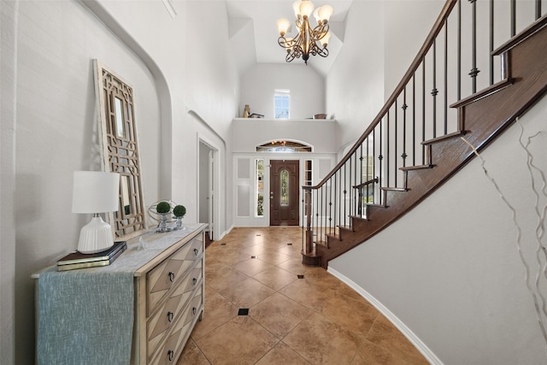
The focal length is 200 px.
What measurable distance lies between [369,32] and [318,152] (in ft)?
9.73

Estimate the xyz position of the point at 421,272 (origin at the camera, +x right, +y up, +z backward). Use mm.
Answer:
(1170, -708, -1561)

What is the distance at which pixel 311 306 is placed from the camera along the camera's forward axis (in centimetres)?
214

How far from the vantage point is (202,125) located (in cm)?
343

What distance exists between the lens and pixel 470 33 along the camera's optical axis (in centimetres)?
208

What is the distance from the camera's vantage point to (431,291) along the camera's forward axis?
1.48 m

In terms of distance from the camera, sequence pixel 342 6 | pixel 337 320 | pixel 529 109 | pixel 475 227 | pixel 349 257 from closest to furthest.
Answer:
pixel 529 109, pixel 475 227, pixel 337 320, pixel 349 257, pixel 342 6

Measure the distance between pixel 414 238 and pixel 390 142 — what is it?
78.6 inches

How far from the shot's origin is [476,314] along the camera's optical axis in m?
1.18

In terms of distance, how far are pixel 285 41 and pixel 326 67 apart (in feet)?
10.8

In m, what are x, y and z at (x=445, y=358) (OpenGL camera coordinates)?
(1.19, -1.22, -1.37)

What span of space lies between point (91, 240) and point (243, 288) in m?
1.87

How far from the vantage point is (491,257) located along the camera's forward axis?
43.3 inches

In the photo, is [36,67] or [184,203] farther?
[184,203]

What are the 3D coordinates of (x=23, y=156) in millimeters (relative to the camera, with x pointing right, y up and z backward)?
(-1233, 126, -976)

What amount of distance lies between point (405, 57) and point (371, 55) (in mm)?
988

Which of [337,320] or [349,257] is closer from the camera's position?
[337,320]

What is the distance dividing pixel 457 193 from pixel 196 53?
3482mm

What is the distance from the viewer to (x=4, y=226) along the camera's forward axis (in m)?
0.84

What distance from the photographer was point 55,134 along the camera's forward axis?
1123 mm

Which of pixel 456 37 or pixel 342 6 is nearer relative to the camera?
pixel 456 37

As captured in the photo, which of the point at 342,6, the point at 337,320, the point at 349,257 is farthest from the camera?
the point at 342,6

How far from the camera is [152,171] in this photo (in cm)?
207
